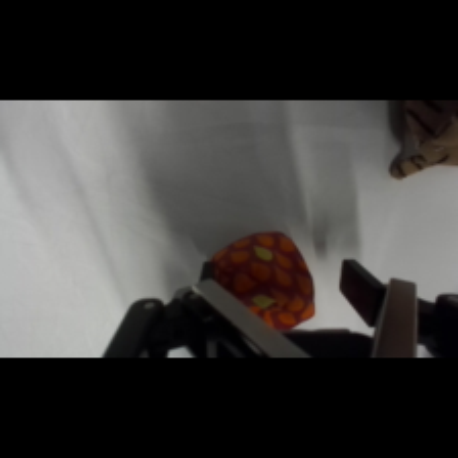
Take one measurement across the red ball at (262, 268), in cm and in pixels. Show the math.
Physical size ≈ 5.9 cm
Opposite edges: (236, 242), (310, 316)
Size in pixels = sqrt((310 - 236)^2 + (316 - 242)^2) = 105 px
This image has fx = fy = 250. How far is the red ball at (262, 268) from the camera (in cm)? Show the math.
Distance from the camera = focal length * physical size / size in pixels = 250 * 5.9 / 105 = 14.0 cm
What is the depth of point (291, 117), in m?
0.16
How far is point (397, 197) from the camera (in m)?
0.17
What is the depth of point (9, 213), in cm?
16.8
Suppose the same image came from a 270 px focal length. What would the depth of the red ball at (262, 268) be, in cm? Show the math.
Distance from the camera = focal length * physical size / size in pixels = 270 * 5.9 / 105 = 15.2 cm
